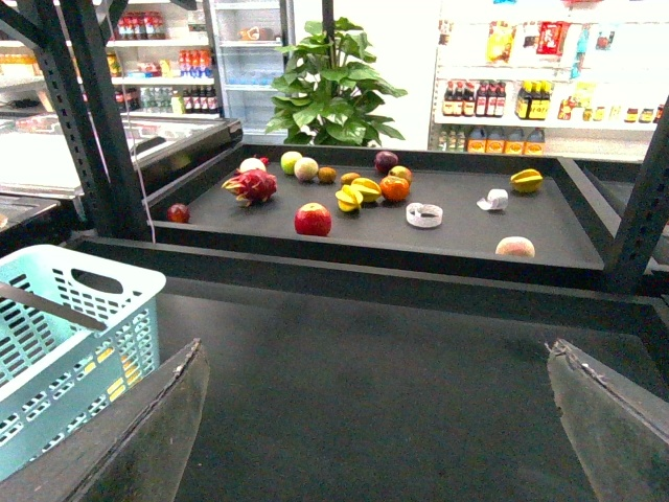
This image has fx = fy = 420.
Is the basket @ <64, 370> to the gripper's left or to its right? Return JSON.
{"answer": "left"}
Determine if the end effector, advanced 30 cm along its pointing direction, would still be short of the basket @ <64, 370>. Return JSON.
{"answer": false}
